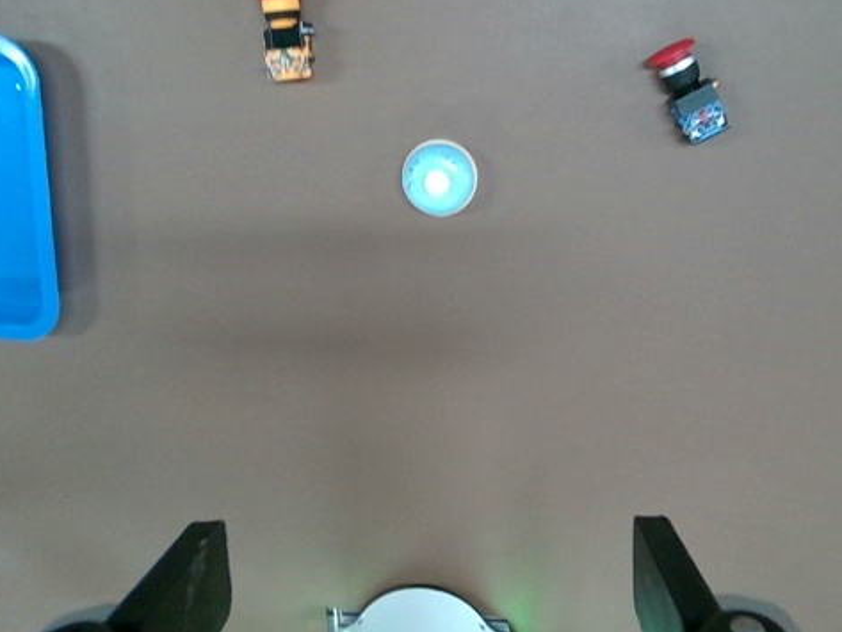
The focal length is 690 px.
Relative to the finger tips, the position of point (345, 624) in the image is lower.
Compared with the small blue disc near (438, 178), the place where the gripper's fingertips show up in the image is lower.
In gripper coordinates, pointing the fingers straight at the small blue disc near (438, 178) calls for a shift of 0.02m to the left and 0.10m up.
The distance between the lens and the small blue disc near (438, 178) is 0.55m.
